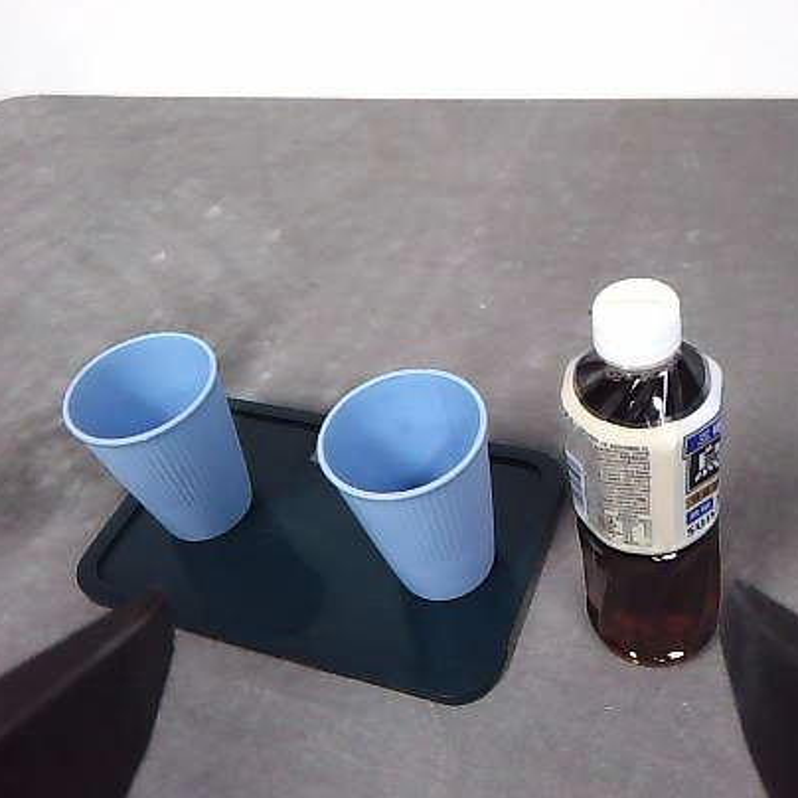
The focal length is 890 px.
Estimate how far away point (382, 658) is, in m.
0.454
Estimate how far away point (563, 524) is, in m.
0.496
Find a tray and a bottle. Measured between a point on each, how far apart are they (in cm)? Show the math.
Tray: pixel (293, 585), depth ≈ 49.4 cm
Bottle: pixel (642, 392), depth ≈ 31.8 cm
Difference across the image ≈ 18.8 cm
Depth difference = 49.4 - 31.8 = 17.6 cm
Distance = √(difference across the image² + depth difference²) = √(18.8² + 17.6²) = 25.8 cm
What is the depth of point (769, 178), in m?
0.675
